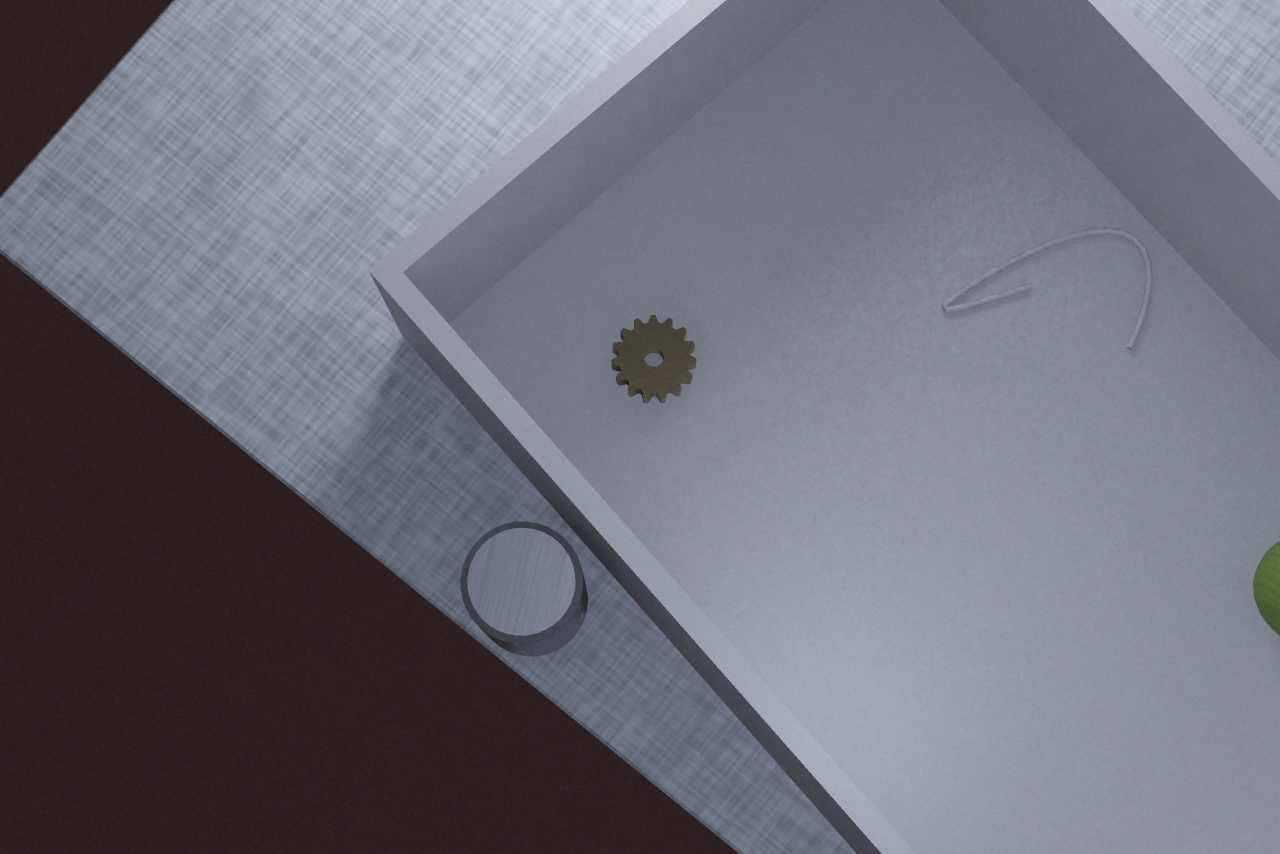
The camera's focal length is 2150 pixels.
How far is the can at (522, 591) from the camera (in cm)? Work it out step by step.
Physical span ~ 6.5 cm
Endpoints: (483, 631), (569, 545)
Apparent span = sqrt((569 - 483)**2 + (631 - 545)**2) = 122 px
Distance = focal length * physical span / apparent span = 2150 * 6.5 / 122 = 114.5 cm
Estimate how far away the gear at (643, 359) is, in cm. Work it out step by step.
Physical span ~ 4.8 cm
Endpoints: (611, 361), (692, 356)
Apparent span = sqrt((692 - 611)**2 + (361 - 356)**2) = 81 px
Distance = focal length * physical span / apparent span = 2150 * 4.8 / 81 = 127.4 cm
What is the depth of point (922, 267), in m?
1.302
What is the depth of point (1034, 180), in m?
1.311
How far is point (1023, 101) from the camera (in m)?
1.319
